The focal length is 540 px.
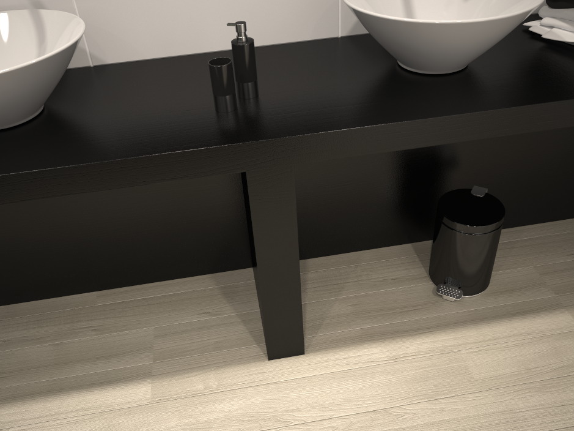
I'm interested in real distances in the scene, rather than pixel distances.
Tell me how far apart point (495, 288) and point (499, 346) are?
28 centimetres

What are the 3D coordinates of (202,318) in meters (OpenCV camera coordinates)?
(-0.32, 0.38, 2.02)

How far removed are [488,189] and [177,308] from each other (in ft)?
4.30

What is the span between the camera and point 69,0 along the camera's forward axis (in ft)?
5.50

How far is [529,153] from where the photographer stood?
2105 millimetres

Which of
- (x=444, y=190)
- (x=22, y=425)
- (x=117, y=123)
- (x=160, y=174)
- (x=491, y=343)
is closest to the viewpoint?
(x=160, y=174)

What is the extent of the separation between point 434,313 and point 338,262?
16.9 inches

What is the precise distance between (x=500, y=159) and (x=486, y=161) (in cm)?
6

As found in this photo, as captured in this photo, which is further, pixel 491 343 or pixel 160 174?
pixel 491 343

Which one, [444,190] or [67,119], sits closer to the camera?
[67,119]

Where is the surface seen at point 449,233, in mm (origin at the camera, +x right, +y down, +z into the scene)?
(564, 62, 1891)

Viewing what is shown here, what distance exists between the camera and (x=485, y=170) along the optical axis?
6.96ft

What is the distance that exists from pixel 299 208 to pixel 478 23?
972 mm

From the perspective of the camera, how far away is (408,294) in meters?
2.05

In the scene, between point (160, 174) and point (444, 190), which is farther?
point (444, 190)

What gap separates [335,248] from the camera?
2233 mm

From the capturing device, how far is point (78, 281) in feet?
6.93

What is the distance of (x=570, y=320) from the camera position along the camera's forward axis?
1.92 metres

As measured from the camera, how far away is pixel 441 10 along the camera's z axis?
1.73 metres

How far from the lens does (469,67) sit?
1617 mm

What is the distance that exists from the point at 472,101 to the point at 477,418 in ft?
3.05

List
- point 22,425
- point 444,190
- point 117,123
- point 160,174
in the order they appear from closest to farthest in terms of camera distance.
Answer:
point 160,174 < point 117,123 < point 22,425 < point 444,190

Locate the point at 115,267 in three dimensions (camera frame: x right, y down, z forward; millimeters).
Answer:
(-665, 200, 2101)
